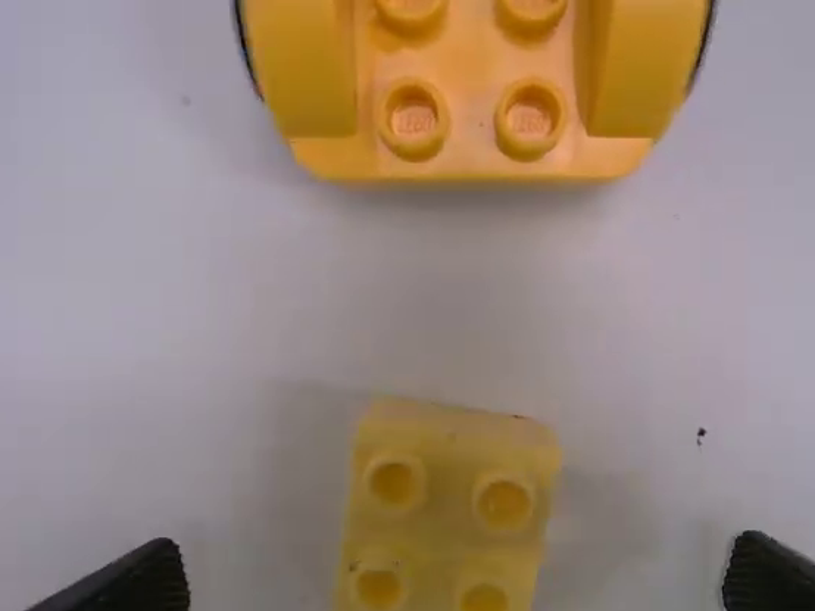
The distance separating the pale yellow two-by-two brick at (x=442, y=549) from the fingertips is 0.7 centimeters.
